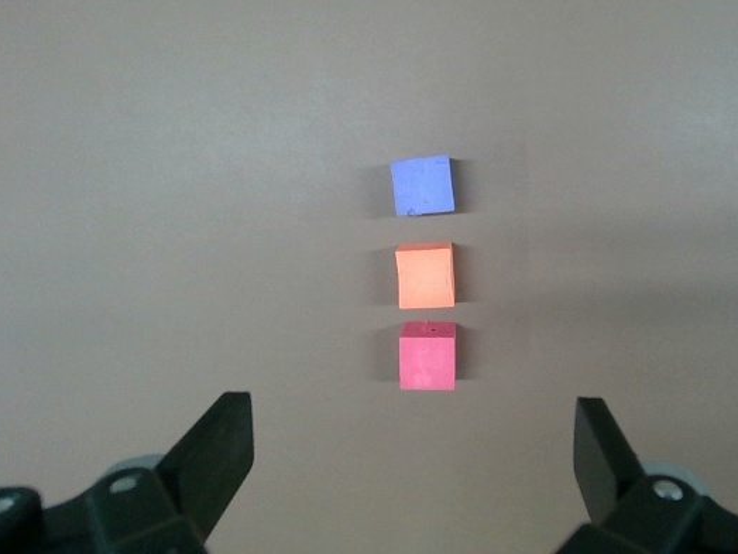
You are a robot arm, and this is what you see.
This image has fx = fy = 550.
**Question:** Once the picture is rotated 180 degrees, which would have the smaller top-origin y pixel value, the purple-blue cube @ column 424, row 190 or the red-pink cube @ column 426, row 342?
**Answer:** the red-pink cube

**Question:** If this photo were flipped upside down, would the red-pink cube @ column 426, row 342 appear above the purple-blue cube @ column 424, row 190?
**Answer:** yes

